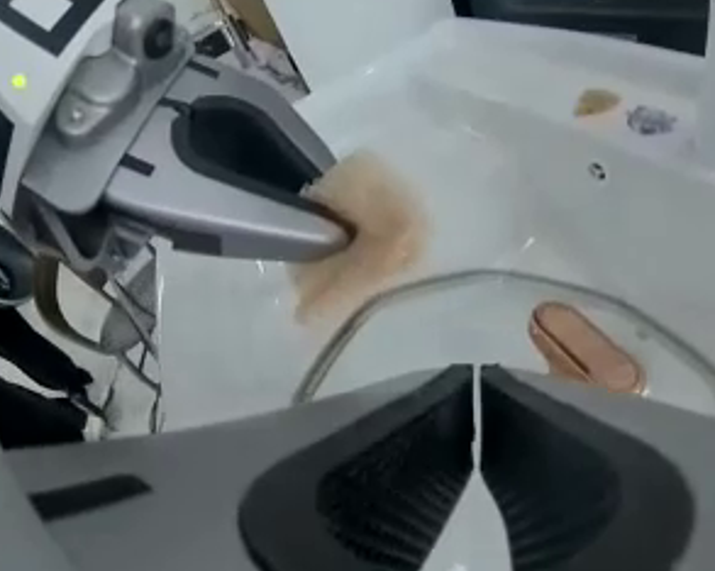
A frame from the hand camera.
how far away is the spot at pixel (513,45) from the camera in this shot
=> roughly 13.2 inches
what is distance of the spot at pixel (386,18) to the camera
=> roughly 19.3 inches
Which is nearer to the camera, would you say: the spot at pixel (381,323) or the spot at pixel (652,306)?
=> the spot at pixel (652,306)
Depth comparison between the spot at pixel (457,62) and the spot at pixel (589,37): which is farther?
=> the spot at pixel (457,62)
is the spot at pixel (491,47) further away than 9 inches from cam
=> yes
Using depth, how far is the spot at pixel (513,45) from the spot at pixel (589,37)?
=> roughly 4.1 inches
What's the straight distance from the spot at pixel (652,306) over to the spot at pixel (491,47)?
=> roughly 13.9 inches
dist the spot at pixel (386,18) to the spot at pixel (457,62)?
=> roughly 7.7 inches
